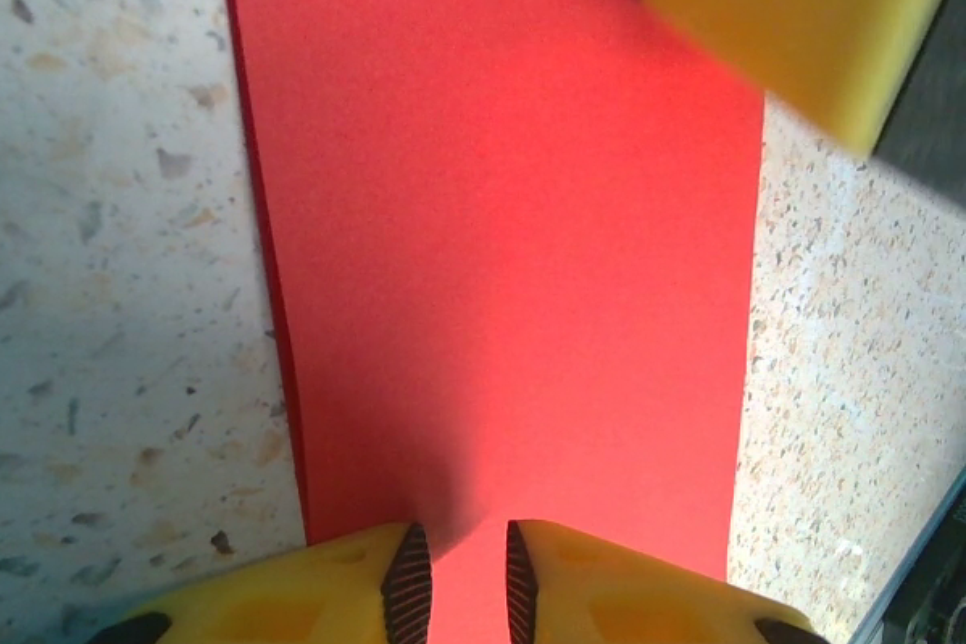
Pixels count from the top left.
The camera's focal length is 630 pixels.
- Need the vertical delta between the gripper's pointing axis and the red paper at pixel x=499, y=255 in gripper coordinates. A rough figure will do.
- Move 41 mm up.
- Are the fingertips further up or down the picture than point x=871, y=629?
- The fingertips are further up in the picture.
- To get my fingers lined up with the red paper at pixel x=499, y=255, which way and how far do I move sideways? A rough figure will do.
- Roughly 5 mm to the right.
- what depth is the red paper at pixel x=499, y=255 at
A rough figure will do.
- It's 88 mm away.
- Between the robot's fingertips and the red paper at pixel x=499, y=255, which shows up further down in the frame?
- In the frame, the robot's fingertips appear further down.
